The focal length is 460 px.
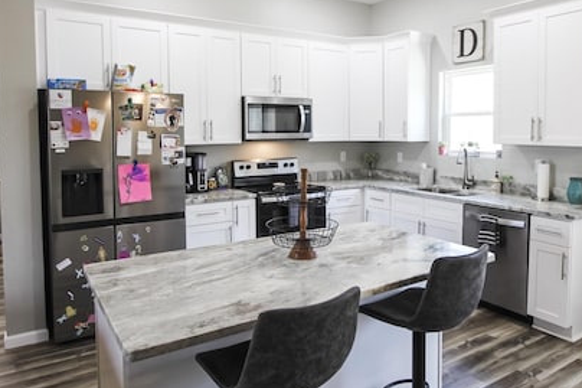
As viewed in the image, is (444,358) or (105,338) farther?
(444,358)

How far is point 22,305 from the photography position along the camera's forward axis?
3.57 metres

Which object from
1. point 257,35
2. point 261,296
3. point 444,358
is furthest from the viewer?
point 257,35

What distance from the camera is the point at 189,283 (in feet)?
6.18

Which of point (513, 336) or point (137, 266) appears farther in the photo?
point (513, 336)

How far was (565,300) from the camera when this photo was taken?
3.14m

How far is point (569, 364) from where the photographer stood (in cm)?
290

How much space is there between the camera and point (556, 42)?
3.22 metres

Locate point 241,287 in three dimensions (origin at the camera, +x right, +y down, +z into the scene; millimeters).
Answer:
(-181, 350, 1813)

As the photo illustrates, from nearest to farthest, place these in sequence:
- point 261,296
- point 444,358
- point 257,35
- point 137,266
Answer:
point 261,296, point 137,266, point 444,358, point 257,35

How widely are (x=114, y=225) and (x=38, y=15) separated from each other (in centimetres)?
174

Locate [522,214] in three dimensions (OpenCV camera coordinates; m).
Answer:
(1.77, 0.16, 3.35)

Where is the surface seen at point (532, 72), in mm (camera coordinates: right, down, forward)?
(1961, -979, 3438)

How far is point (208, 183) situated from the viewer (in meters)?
4.57

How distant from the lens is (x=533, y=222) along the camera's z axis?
3296 mm

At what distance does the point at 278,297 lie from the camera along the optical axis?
66.5 inches

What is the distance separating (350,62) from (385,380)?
3.75 meters

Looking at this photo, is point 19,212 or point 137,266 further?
point 19,212

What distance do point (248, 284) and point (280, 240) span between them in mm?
509

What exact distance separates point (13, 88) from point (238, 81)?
1.85m

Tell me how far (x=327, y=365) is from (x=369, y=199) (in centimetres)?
355

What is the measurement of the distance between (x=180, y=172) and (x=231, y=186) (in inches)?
42.5

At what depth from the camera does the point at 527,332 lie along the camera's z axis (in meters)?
3.38
